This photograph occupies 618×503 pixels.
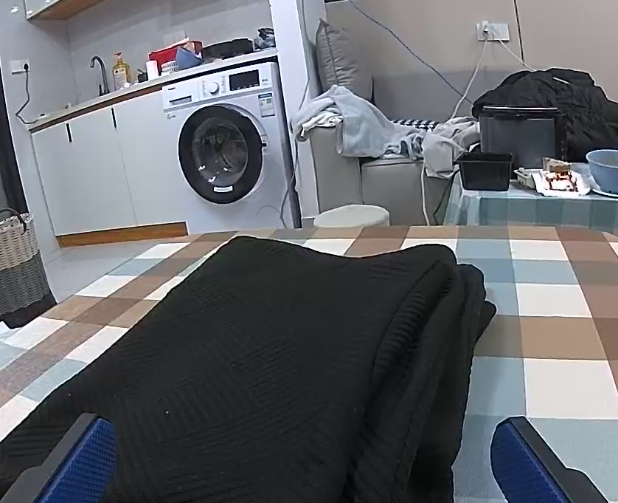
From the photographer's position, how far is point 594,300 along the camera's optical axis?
1.163 feet

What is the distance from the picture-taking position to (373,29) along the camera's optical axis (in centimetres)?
236.2

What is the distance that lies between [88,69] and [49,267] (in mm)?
1576

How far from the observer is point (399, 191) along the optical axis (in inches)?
70.82

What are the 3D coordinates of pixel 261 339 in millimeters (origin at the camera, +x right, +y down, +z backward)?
(-34, 62, -314)

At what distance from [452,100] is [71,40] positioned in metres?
2.839

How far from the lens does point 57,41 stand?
2.835 m

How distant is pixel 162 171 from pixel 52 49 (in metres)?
1.616

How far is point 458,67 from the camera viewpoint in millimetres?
2338

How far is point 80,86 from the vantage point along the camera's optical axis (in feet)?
9.997

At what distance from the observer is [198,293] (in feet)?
1.302

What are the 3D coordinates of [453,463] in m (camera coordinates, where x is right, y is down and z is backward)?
(0.078, 0.111, -0.214)

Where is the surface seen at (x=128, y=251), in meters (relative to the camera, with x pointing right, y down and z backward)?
(-1.040, -0.015, -2.473)

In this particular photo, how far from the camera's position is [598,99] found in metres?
1.477

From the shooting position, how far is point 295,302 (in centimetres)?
35.7

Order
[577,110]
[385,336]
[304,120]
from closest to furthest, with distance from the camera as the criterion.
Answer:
1. [385,336]
2. [577,110]
3. [304,120]

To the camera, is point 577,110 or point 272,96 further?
point 272,96

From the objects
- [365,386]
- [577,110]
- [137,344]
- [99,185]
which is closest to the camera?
[365,386]

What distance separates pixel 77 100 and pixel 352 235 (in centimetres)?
330.1

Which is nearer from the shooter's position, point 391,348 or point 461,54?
point 391,348

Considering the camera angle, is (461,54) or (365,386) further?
(461,54)

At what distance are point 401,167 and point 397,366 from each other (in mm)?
1601

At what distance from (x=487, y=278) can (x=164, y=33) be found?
9.992ft
